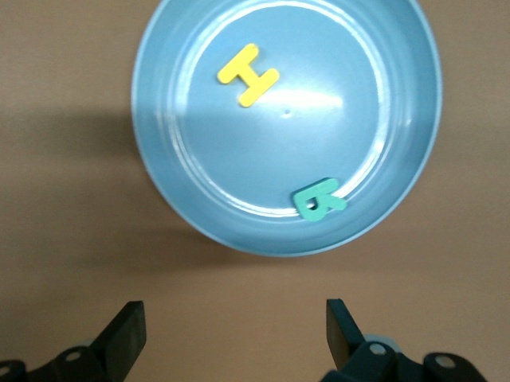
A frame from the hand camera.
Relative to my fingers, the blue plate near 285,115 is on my right.
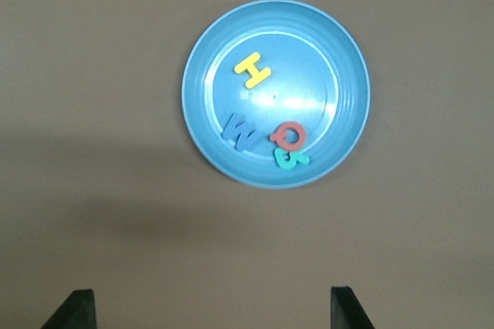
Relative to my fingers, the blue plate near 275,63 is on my right.
